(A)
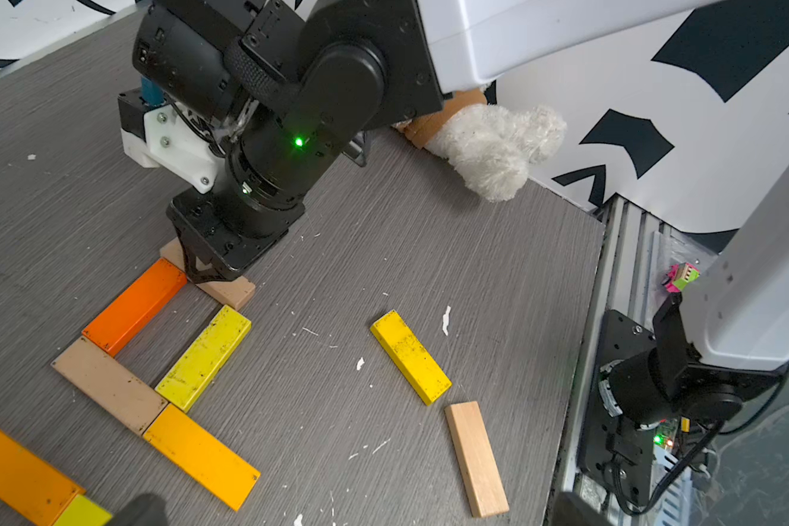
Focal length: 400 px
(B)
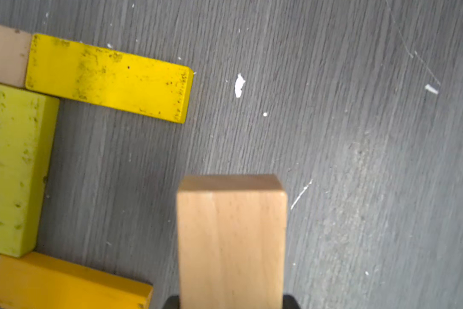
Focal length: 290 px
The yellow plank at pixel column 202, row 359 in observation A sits 34.1cm from the camera.
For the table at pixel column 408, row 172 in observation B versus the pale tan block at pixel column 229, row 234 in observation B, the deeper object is the table.
